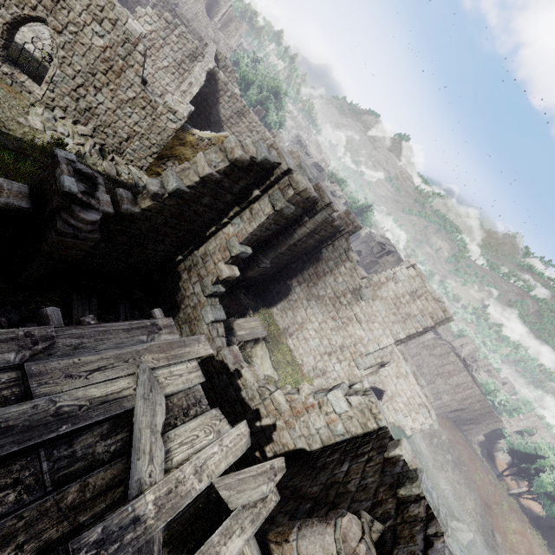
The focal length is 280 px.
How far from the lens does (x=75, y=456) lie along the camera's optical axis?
2631mm

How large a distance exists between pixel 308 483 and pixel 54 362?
6378mm

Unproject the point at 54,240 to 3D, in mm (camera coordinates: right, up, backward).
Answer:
(-5686, 939, -7066)

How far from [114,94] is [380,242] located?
239 feet

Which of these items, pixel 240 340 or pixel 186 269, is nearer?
pixel 186 269

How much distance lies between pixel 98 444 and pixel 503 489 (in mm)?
59831

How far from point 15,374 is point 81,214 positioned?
18.4 ft

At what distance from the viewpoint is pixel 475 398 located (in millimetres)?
40188

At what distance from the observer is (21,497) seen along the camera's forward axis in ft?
7.32

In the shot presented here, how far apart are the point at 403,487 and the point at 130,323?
5.12 metres

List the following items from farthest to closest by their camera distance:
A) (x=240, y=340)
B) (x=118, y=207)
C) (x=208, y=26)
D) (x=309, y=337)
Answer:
(x=208, y=26) → (x=309, y=337) → (x=240, y=340) → (x=118, y=207)

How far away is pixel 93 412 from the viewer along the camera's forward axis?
2873 millimetres

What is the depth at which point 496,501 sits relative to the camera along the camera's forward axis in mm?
37125

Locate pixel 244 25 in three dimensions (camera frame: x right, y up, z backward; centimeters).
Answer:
(-783, 5906, -6506)

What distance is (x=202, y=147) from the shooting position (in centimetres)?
1619

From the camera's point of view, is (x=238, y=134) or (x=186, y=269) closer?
(x=186, y=269)

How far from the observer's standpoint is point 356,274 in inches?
691

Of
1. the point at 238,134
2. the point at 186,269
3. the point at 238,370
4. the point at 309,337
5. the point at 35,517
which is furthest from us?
the point at 238,134

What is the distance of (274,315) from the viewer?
20219 millimetres

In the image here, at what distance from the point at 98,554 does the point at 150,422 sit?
1119 millimetres

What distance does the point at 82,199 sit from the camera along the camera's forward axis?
7.00 metres

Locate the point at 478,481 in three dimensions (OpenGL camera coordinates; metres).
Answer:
(27.15, -27.62, -37.53)
